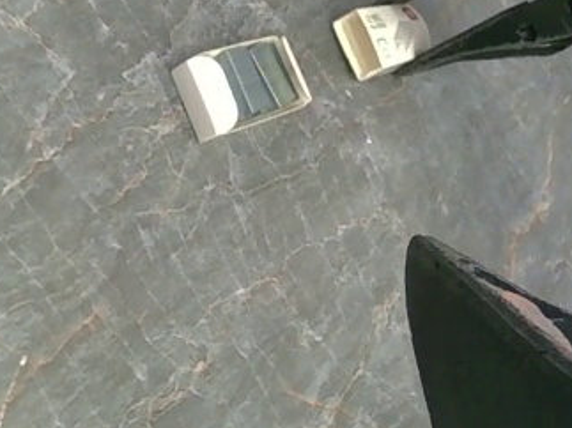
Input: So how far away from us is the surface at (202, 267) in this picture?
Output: 275 millimetres
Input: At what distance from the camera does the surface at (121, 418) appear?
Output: 236 millimetres
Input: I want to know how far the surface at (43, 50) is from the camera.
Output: 247 millimetres
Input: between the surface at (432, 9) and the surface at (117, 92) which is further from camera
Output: the surface at (432, 9)
